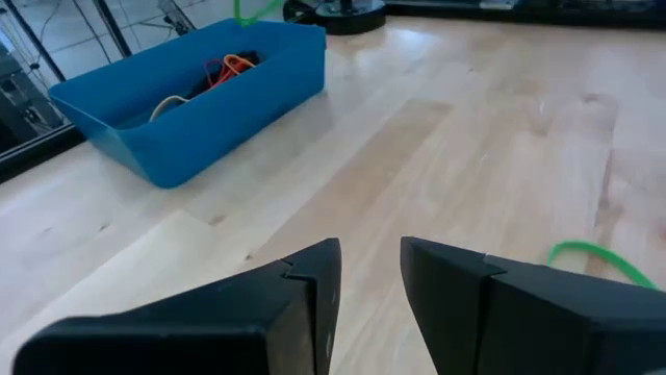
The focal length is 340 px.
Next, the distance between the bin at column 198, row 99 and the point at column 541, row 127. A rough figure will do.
12 in
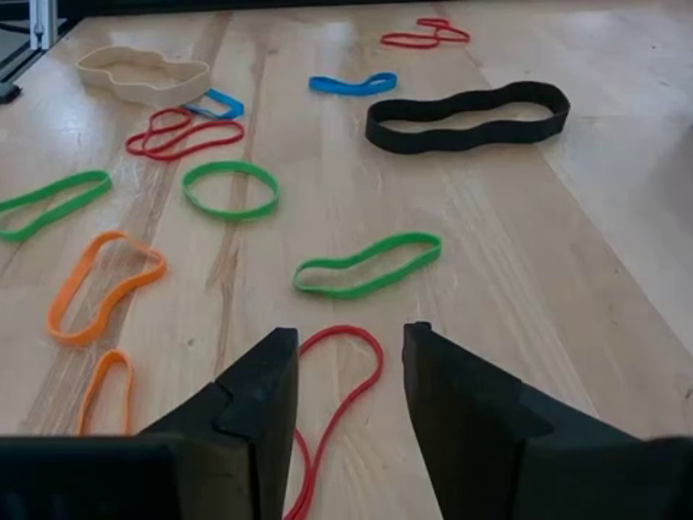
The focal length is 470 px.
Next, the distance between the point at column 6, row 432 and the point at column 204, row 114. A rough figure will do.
10 in
